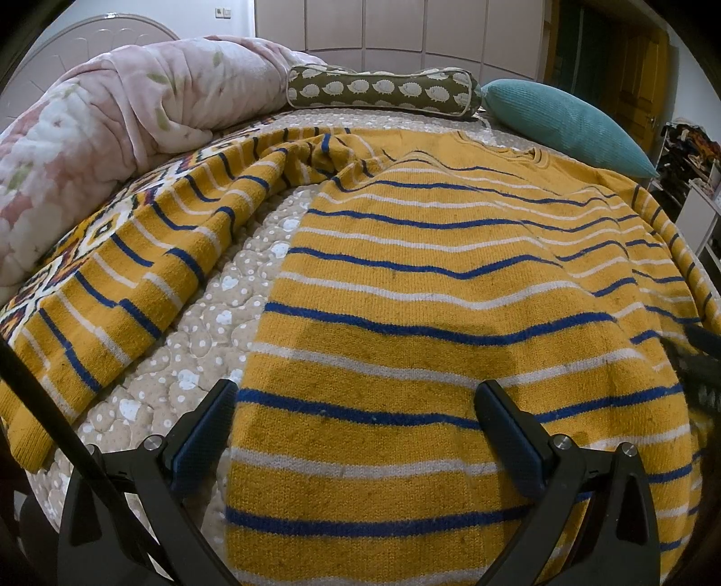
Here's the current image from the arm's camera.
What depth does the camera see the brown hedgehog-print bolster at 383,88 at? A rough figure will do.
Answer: 0.42 metres
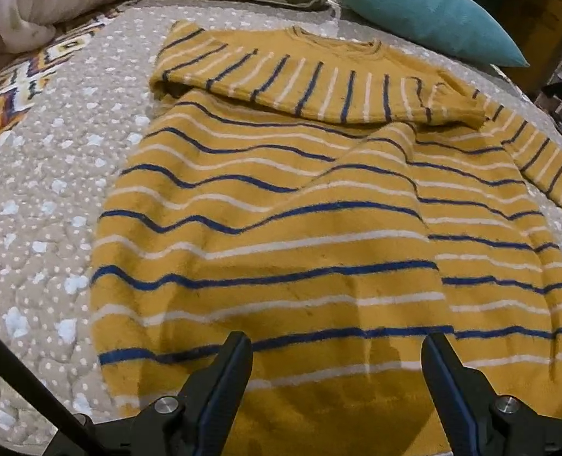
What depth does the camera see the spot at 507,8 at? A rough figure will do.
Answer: 2.12 metres
